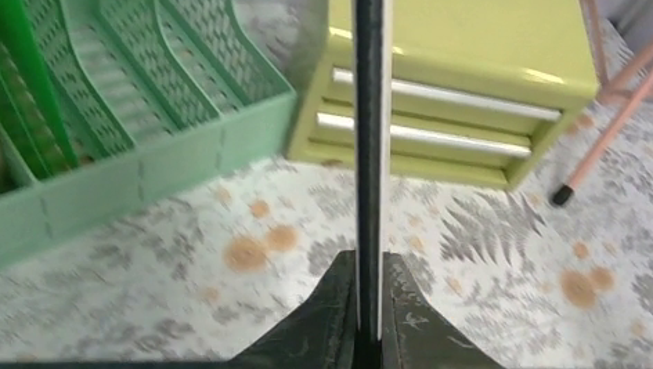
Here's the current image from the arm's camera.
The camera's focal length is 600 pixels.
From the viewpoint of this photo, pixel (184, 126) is 24 inches away.
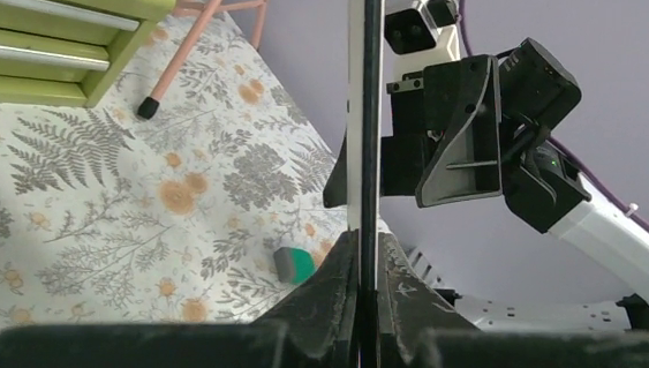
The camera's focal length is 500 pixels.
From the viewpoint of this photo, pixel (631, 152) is 28 inches away.
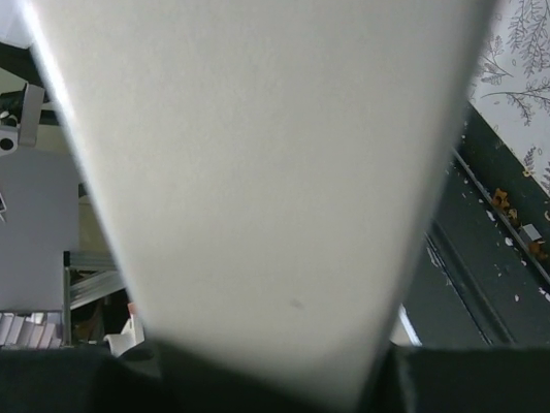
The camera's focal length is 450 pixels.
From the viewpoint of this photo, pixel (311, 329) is 3 inches away.
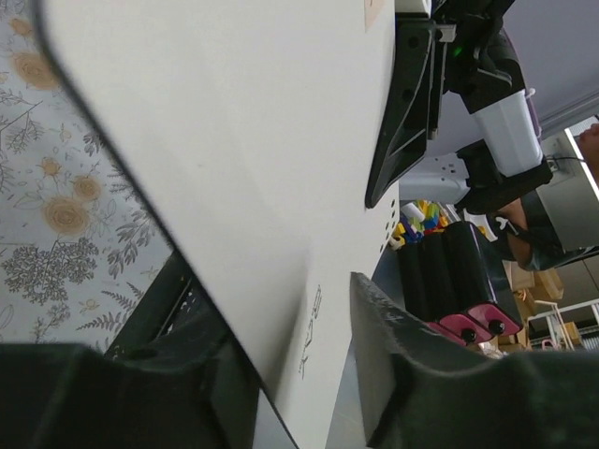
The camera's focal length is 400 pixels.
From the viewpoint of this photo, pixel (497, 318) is 30 inches away.
